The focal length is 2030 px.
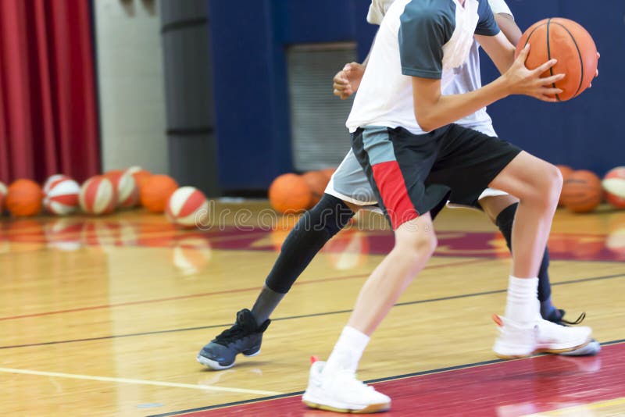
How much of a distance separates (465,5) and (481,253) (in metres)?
5.55

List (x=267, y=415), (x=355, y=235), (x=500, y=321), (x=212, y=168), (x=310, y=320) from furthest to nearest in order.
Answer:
(x=212, y=168)
(x=355, y=235)
(x=310, y=320)
(x=500, y=321)
(x=267, y=415)

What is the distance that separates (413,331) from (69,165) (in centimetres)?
1445

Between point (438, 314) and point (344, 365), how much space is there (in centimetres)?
249

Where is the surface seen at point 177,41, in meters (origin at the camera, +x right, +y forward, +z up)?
(-1.33, 19.95, 1.64)

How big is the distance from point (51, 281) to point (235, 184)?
359 inches

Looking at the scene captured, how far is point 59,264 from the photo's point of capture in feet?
37.4

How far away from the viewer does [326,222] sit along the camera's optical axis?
19.2ft

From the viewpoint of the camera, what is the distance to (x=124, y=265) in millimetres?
11148

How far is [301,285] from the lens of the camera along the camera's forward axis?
909 centimetres

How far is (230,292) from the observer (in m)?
8.84

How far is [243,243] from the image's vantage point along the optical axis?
41.5 ft

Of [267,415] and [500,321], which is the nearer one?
[267,415]

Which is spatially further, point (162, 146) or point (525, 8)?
point (162, 146)

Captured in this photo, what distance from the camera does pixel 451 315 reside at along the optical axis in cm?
730

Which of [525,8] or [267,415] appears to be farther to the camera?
[525,8]

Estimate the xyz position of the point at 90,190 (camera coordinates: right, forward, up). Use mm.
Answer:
(-1932, 17609, 153)

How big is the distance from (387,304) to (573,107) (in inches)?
421

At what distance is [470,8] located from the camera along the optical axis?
17.1 ft

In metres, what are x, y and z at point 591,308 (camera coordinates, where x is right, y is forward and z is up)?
(1.00, 7.27, -0.36)

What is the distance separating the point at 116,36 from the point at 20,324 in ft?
46.8

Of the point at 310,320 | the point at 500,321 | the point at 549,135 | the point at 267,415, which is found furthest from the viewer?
the point at 549,135

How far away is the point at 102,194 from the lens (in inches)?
692
